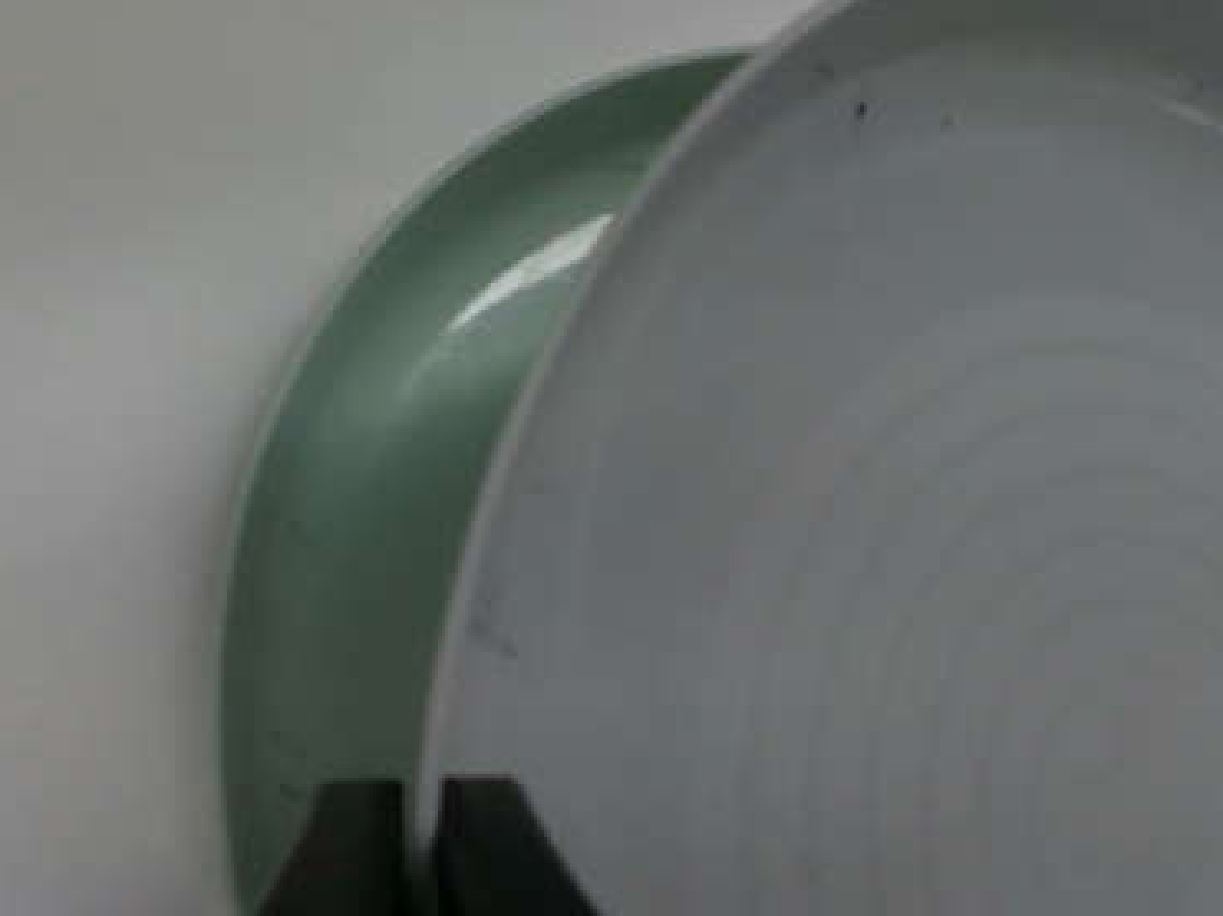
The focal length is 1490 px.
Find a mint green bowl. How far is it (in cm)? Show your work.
Pixel: (433, 334)
Edges: (231, 830), (575, 92)
Apparent size = √((575 − 231)² + (830 − 92)²) = 814 px
Physical size ≈ 11.6 cm
Depth = focal length × physical size / apparent size = 1490 × 11.6 / 814 = 21.2 cm
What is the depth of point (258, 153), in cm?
21.3
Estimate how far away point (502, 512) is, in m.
0.138
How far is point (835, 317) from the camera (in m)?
0.152
